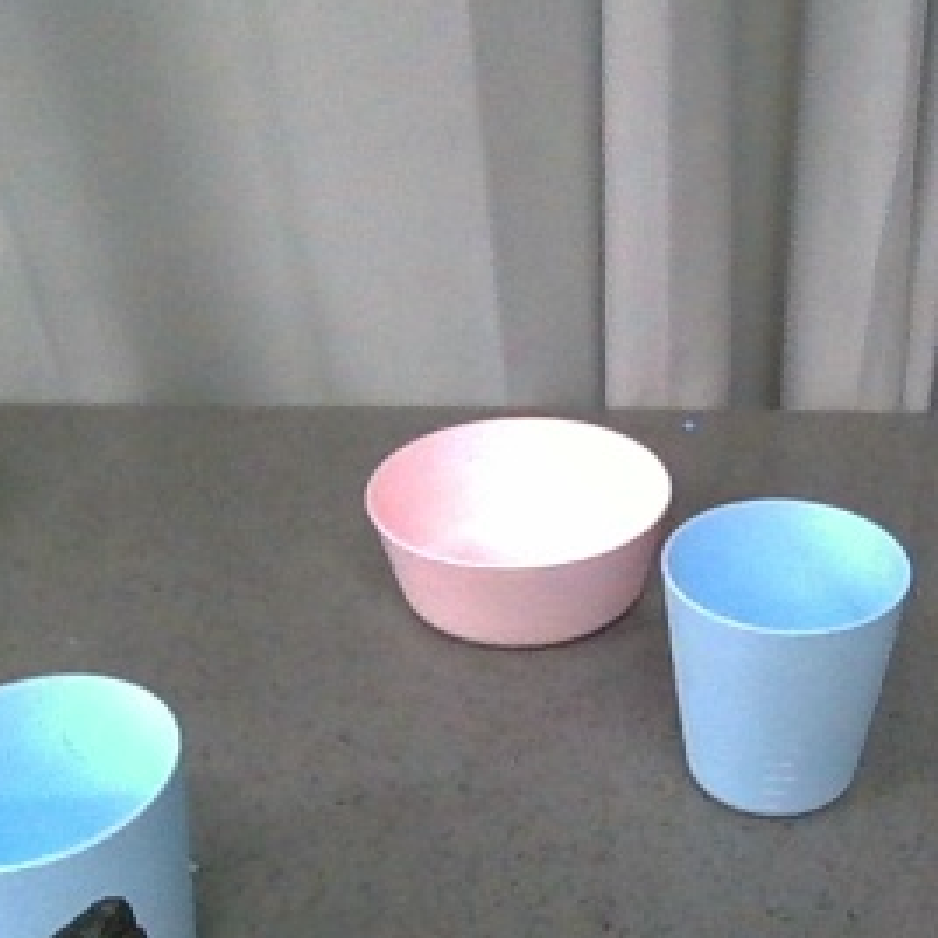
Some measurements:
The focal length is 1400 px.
Input: Across, is the cup at pixel (x=785, y=593) bigger than 0.12 m? Answer yes or no.
Output: no
Input: Determine the length of the cup at pixel (x=785, y=593). Give it in meters. Leave out the unit.
Output: 0.103
Input: Which has the larger distance to the camera, the pink bowl at pixel (x=519, y=523) or the cup at pixel (x=785, y=593)?
Output: pink bowl
